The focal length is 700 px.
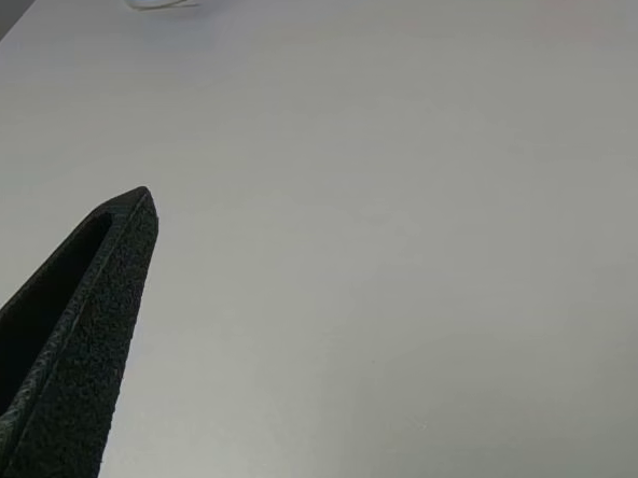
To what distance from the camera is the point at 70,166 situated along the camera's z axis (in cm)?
38.6

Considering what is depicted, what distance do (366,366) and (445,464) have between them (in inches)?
1.91

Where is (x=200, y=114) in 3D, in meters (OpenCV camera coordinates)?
(-0.066, -0.072, 0.405)

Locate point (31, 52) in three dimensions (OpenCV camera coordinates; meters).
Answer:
(-0.200, -0.131, 0.502)

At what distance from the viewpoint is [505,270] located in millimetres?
280

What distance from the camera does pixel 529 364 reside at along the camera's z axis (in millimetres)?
245

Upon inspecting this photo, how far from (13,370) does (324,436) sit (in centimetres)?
16.3

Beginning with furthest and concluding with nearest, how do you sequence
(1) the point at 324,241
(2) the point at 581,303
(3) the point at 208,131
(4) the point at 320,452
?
1. (3) the point at 208,131
2. (1) the point at 324,241
3. (2) the point at 581,303
4. (4) the point at 320,452

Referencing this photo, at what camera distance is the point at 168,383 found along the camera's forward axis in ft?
0.872

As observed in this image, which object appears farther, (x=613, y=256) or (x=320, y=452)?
(x=613, y=256)

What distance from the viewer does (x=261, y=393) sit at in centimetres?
25.5

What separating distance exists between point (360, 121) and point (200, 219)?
104 mm

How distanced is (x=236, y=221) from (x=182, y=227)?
1.00 inches

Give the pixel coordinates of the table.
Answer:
(397, 168)

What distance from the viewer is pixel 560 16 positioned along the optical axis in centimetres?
43.2

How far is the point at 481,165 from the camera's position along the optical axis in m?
0.333

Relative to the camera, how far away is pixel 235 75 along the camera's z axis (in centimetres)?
43.4
